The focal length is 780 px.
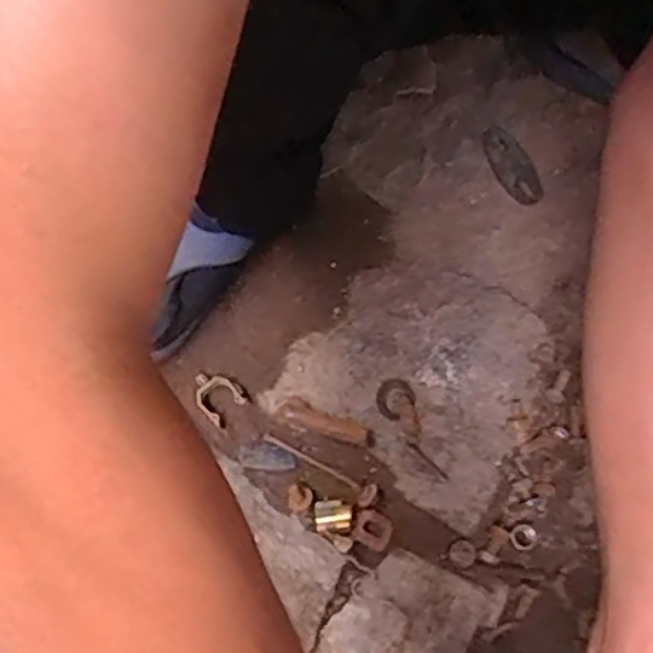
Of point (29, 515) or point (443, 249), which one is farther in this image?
point (443, 249)

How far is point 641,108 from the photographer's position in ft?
1.119

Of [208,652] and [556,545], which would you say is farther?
[556,545]

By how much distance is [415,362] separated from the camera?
1.808 ft

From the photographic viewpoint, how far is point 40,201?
0.414 ft

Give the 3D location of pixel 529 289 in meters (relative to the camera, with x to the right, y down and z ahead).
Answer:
(0.148, -0.027, 0.573)

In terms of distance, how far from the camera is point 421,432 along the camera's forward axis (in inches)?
21.07

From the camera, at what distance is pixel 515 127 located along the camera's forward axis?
1.996ft

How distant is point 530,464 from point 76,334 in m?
0.448

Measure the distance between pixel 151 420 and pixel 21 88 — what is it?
2.57 inches

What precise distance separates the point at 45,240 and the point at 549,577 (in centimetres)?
46.9

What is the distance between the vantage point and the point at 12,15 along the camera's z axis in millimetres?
115

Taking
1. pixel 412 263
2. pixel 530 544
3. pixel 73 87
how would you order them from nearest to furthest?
1. pixel 73 87
2. pixel 530 544
3. pixel 412 263

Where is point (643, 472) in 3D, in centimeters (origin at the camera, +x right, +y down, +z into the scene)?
(14.2, 6.5, 35.5)

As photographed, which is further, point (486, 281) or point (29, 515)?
point (486, 281)

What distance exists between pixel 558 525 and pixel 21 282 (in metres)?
0.467

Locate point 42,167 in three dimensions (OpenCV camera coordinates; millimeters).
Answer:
(-45, -26, 124)

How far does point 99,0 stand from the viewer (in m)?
0.119

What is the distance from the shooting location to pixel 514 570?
1.695 feet

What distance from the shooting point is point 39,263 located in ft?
0.427

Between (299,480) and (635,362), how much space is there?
0.841ft

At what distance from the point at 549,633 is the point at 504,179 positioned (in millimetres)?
322

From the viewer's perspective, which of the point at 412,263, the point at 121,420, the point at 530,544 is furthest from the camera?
the point at 412,263
